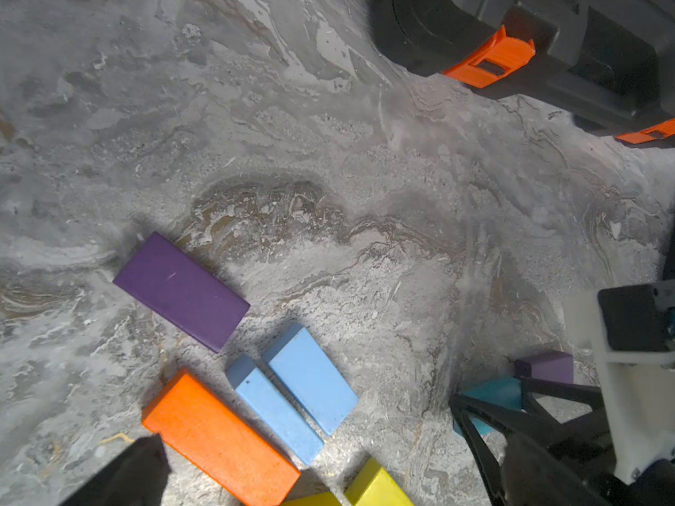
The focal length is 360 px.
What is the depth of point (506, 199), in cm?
31.0
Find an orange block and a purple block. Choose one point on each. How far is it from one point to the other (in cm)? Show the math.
Orange block: pixel (197, 425), depth ≈ 18.0 cm
Purple block: pixel (165, 281), depth ≈ 17.4 cm
Difference across the image ≈ 7.0 cm
Depth difference = 18.0 − 17.4 = 0.6 cm
Straight-line distance = √(difference across the image² + depth difference²) = √(7.0² + 0.6²) = 7.0 cm
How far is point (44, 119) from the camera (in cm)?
16.6
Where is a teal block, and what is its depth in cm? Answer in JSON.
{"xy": [500, 392], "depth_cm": 27.9}
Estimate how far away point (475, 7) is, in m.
0.192
